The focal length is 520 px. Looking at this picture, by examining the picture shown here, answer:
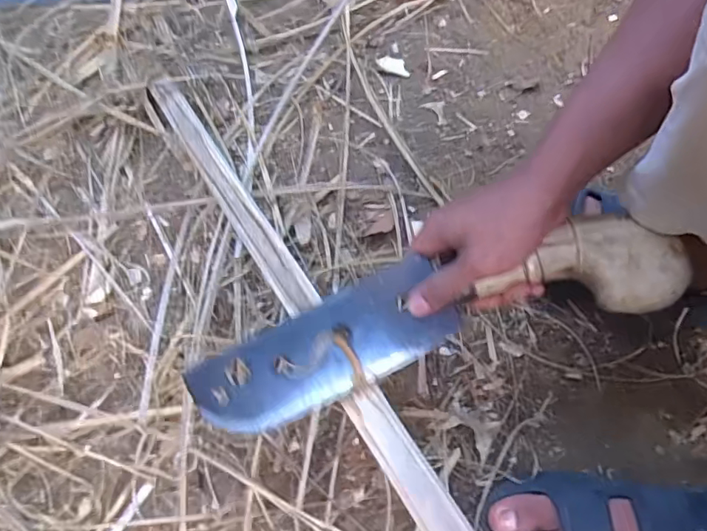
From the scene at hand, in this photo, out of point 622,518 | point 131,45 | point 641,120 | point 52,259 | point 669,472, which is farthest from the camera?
point 131,45

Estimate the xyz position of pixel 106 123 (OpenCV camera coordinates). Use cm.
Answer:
(-29.0, -16.6, 60.5)

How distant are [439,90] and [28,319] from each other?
52.9 centimetres

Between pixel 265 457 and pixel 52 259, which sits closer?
pixel 265 457

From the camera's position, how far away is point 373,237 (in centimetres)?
54.9

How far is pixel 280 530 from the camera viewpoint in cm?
44.2

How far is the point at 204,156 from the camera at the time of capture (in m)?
0.549

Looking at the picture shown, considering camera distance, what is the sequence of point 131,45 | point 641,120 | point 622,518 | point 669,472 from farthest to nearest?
point 131,45 → point 669,472 → point 622,518 → point 641,120

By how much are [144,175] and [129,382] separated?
0.787 ft

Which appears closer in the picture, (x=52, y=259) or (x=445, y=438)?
(x=445, y=438)

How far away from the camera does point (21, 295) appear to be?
52.4cm

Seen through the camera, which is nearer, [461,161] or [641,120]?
[641,120]

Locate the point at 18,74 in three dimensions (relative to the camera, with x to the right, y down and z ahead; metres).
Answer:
(-0.430, -0.246, 0.660)

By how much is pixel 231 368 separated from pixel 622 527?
12.46 inches

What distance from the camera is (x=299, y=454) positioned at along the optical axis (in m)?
0.474

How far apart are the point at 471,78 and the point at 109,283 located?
48.8 centimetres

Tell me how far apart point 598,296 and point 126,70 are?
583mm

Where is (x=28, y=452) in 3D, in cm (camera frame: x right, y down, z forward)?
(-29.5, 16.9, 46.5)

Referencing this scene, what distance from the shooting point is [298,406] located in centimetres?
39.9

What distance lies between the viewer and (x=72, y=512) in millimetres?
454

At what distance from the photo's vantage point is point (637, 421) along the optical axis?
0.471 meters

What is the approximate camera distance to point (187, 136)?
561mm

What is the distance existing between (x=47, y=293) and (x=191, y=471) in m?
0.241
